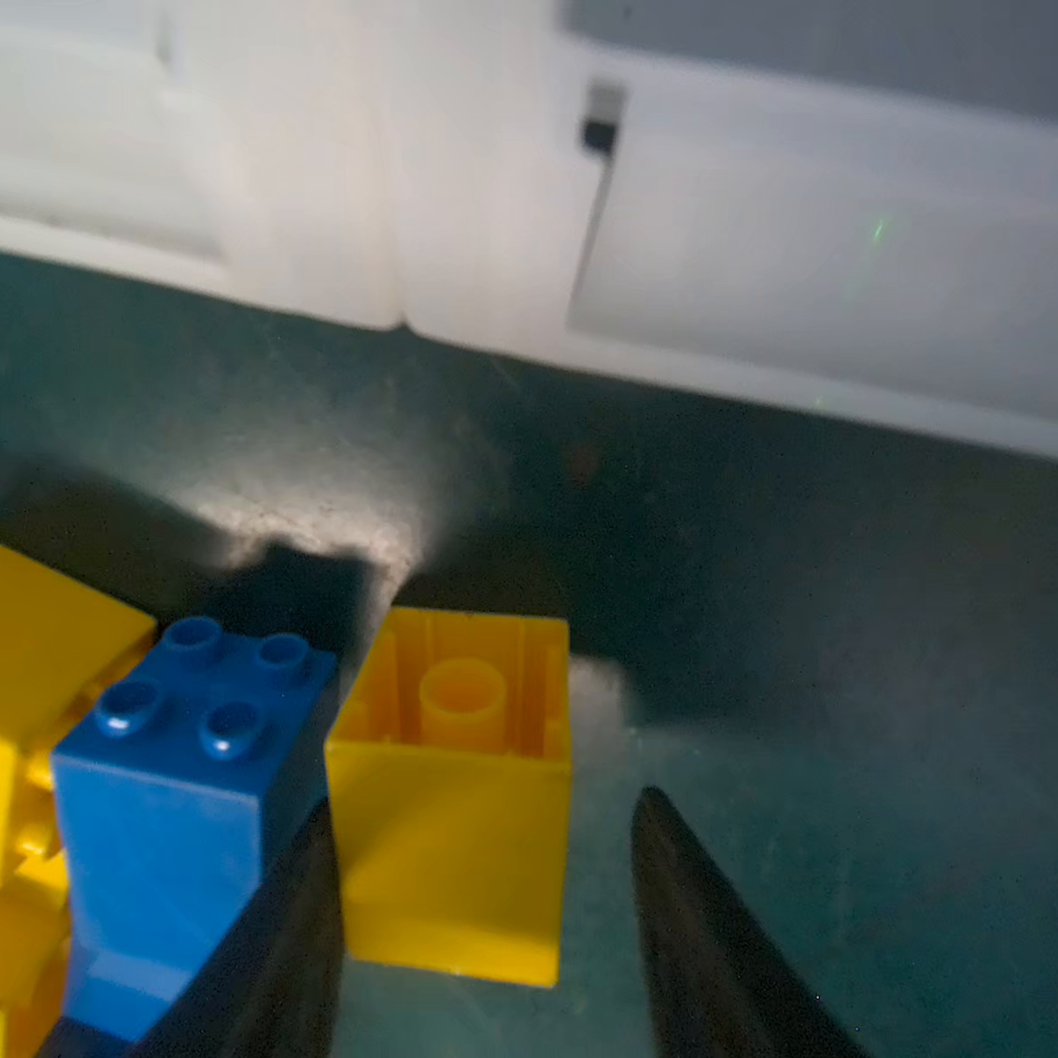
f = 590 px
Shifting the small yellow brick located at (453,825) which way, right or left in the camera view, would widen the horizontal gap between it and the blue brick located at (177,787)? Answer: right
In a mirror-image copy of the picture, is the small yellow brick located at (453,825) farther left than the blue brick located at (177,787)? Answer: yes
